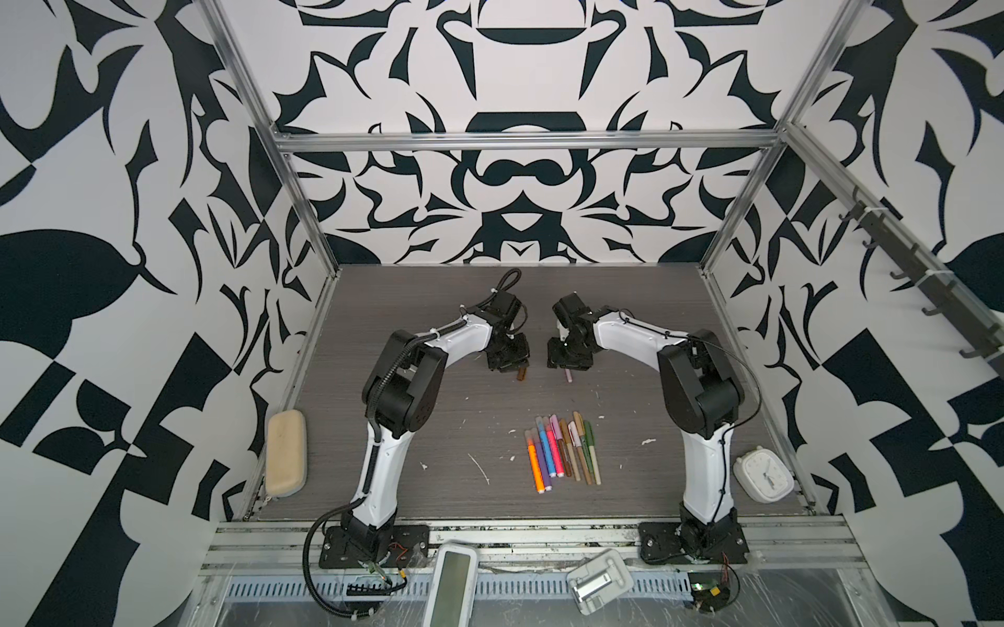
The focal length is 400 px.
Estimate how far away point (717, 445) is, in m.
0.579
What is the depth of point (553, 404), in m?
0.945
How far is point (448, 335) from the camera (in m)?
0.644
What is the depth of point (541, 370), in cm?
99.1
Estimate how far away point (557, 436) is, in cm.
88.1
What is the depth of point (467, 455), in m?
0.867
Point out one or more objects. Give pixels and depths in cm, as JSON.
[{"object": "orange highlighter pen", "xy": [535, 466], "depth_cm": 84.1}, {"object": "purple highlighter pen", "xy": [543, 466], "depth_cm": 84.0}]
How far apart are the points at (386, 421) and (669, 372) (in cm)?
41.6
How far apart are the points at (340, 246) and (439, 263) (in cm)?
30.5
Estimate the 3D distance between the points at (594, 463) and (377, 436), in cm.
48.8
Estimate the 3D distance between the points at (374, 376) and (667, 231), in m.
0.969
